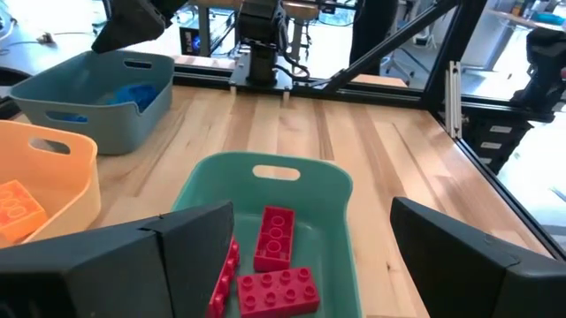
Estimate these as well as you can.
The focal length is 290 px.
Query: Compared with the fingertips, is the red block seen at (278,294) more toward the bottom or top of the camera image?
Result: The red block seen at (278,294) is nearer the bottom of the camera image than the fingertips.
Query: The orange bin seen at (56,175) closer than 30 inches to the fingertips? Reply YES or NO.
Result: YES.
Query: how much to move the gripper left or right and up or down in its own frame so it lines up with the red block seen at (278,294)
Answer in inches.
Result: The sideways and vertical offset from the gripper's axis to the red block seen at (278,294) is 0.7 inches left and 4.9 inches down.
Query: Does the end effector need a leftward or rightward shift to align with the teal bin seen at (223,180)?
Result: From what I can see, left.
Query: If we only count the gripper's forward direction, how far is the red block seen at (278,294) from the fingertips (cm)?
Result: 8.3 centimetres in the pointing direction.
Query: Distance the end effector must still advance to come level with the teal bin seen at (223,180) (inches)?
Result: 6.6 inches from the fingertips.
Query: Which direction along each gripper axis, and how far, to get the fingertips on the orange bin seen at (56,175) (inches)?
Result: Move 10.1 inches left, 2.4 inches down and 7.2 inches forward.
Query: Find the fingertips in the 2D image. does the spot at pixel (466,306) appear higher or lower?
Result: In the 2D image, the spot at pixel (466,306) appears lower than the fingertips.
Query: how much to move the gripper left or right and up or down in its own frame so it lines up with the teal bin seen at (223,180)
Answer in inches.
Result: The sideways and vertical offset from the gripper's axis to the teal bin seen at (223,180) is 2.9 inches left and 2.4 inches down.
